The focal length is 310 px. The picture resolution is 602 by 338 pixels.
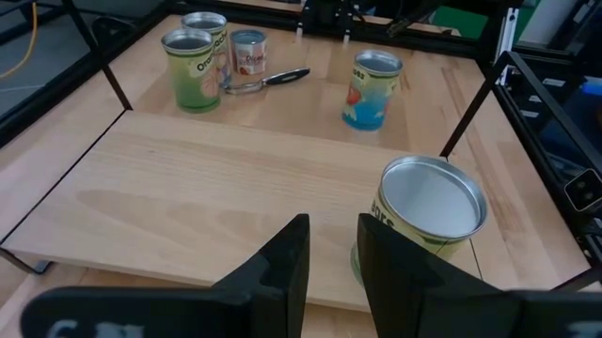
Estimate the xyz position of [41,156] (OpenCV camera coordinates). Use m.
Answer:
(-0.327, -0.020, 0.376)

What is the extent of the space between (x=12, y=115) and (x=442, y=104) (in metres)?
0.650

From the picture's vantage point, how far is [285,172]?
1.134 feet

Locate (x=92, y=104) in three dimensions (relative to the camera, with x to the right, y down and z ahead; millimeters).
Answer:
(-320, -103, 458)

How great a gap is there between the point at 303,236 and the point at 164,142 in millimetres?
323

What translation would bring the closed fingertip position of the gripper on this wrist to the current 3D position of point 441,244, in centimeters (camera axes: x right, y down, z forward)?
(6.8, 2.2, 6.3)

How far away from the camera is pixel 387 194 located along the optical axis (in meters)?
0.186

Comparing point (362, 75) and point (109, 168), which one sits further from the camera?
point (362, 75)

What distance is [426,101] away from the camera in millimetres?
543

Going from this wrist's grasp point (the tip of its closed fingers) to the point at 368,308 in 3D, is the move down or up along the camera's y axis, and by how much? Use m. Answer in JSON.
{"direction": "down", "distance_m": 0.093}

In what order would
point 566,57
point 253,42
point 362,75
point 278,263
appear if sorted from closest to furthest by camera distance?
point 278,263, point 362,75, point 253,42, point 566,57

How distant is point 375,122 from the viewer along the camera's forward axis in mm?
452

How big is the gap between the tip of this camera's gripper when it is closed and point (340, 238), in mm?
193

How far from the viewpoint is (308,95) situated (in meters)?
0.525

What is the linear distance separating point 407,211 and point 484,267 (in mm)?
201

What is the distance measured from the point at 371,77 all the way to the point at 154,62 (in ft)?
1.336

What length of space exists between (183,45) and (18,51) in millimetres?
2943

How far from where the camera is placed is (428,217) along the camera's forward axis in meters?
0.177

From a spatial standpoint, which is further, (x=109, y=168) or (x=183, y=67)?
(x=183, y=67)

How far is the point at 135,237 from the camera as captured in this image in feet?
0.895

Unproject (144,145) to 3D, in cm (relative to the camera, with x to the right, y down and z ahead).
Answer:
(-18.6, -3.2, 35.3)

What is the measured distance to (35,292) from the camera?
0.876 feet

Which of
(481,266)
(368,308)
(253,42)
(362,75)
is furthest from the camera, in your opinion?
(253,42)

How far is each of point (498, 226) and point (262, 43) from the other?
44.6 cm

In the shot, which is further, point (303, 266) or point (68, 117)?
point (68, 117)

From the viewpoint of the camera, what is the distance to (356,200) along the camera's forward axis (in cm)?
32.8

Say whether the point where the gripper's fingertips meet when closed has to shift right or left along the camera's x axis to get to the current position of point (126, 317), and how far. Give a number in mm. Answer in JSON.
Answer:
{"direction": "left", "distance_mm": 31}
